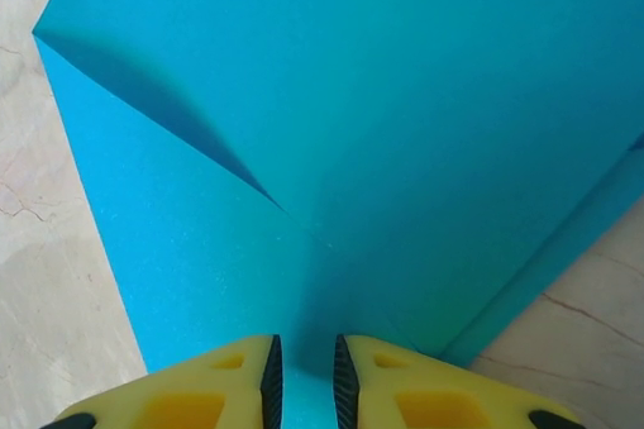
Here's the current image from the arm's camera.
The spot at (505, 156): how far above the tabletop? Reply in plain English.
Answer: Its height is 0 millimeters.
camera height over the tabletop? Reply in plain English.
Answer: It's 71 millimeters up.
